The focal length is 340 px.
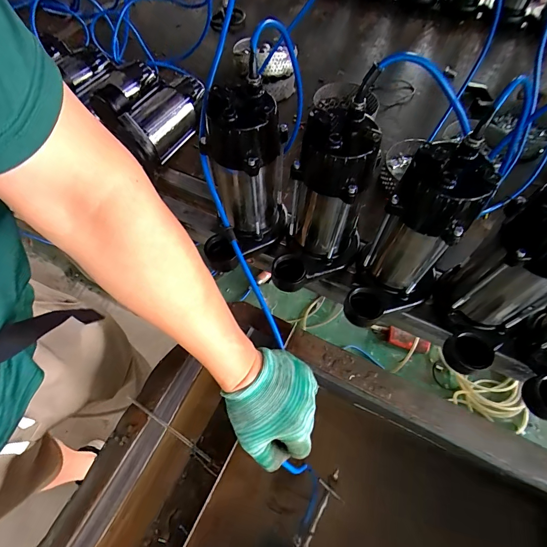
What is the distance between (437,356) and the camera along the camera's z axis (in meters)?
1.284

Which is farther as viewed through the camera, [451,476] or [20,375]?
[451,476]

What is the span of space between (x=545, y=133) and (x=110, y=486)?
3.392 ft

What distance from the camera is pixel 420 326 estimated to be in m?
0.533

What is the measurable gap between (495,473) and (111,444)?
53.3 centimetres

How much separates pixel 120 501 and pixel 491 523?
1.701 feet

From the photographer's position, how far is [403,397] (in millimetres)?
463

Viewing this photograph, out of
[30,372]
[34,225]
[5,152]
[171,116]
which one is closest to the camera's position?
[5,152]

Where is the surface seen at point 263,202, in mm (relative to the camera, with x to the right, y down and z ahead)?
(-15, -107, 520)

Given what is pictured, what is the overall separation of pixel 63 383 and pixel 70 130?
1.222 feet

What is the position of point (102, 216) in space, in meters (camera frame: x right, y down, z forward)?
(-0.130, -0.043, 0.259)

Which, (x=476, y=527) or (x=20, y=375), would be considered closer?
(x=20, y=375)

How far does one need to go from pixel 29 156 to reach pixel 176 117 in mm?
488

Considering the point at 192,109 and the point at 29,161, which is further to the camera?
the point at 192,109

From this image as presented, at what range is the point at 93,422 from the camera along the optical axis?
1118 mm

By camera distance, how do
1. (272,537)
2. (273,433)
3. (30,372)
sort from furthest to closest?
(272,537), (30,372), (273,433)

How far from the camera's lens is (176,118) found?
652 mm

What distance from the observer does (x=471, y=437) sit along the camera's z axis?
0.444 m

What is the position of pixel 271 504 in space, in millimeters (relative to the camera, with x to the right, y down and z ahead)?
(-3, 342, 506)

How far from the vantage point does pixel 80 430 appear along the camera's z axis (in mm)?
1117

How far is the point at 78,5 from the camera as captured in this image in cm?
86.5

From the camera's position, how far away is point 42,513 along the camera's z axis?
1040mm

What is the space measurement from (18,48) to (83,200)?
3.76 inches
